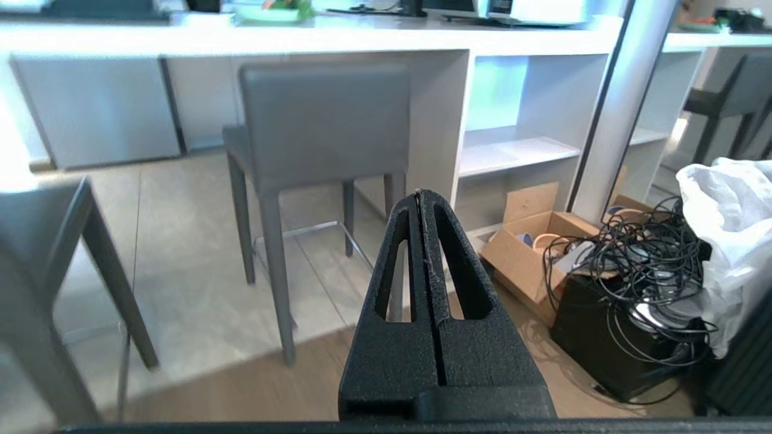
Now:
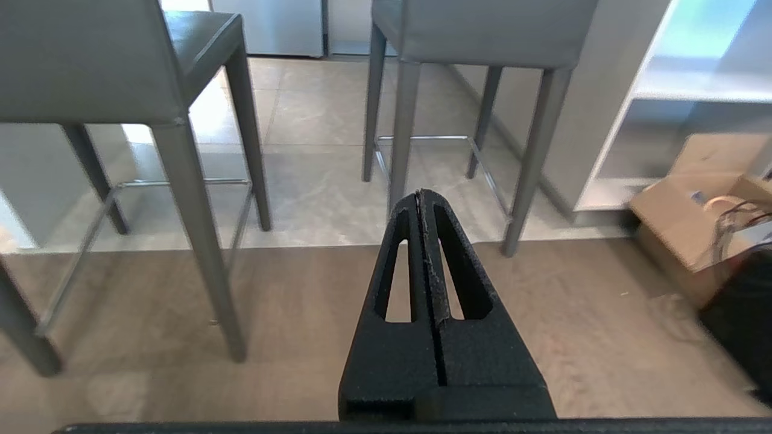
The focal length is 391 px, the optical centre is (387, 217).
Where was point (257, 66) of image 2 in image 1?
[110, 178]
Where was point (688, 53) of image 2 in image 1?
[493, 125]
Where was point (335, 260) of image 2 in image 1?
[235, 380]
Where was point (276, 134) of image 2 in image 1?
[145, 253]
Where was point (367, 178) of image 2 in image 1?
[251, 281]
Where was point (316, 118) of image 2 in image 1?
[187, 225]
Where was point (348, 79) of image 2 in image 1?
[212, 175]
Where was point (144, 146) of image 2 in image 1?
out of view
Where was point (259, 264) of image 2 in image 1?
[151, 410]
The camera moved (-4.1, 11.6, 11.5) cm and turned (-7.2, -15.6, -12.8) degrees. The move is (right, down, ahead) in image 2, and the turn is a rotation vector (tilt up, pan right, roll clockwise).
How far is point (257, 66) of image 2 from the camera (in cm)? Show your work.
Same point in image 1: (110, 178)
Lens distortion: small
With the camera's turn undone = (110, 178) rotated by (7.2, 15.6, 12.8) degrees = (259, 93)
Shift in y = 93 - 66 = 27 px
Pixels from centre = 93 - 217 = -124 px
Depth = (focal length * move down - pixels from centre * move ahead) / shift = (391 * 11.6 - (-124) * 11.5) / 27 = (4535.6 - (-1426)) / 27 = 5961.6 / 27 = 220.8 cm
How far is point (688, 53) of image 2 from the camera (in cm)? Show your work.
Same point in image 1: (493, 125)
Lens distortion: small
With the camera's turn undone = (493, 125) rotated by (7.2, 15.6, 12.8) degrees = (654, 99)
Shift in y = 99 - 53 = 46 px
Pixels from centre = 99 - 217 = -118 px
Depth = (focal length * move down - pixels from centre * move ahead) / shift = (391 * 11.6 - (-118) * 11.5) / 46 = (4535.6 - (-1357)) / 46 = 5892.6 / 46 = 128.1 cm
